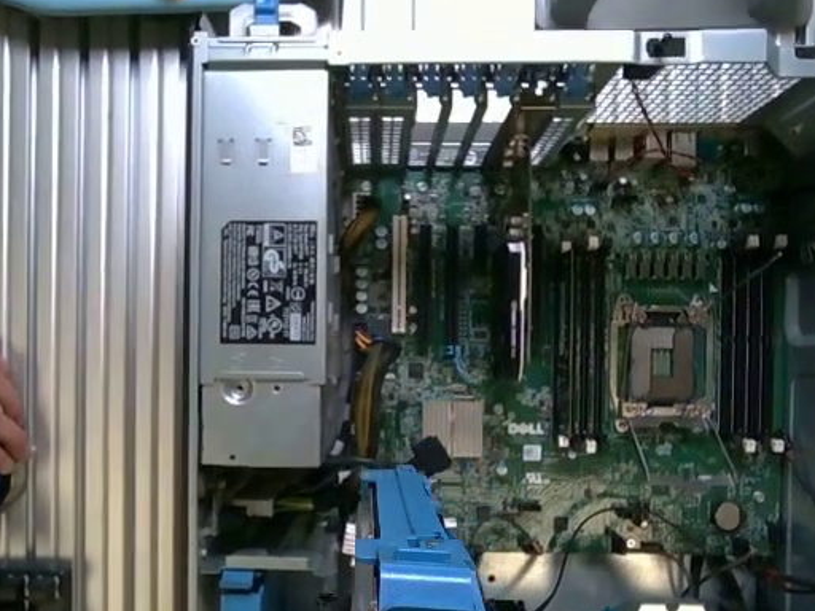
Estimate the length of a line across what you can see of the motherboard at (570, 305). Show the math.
True size ≈ 29.7 cm
Endpoints: (564, 155), (581, 548)
Size in pixels = √((581 - 564)² + (548 - 155)²) = 393 px
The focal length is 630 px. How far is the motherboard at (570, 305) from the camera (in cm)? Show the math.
Distance = focal length × true size / size in pixels = 630 × 29.7 / 393 = 47.6 cm
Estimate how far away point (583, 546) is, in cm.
47.3
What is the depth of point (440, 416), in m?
0.47
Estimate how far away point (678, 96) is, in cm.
37.8
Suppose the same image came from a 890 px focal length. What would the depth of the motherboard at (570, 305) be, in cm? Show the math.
Distance = focal length × true size / size in pixels = 890 × 29.7 / 393 = 67.3 cm
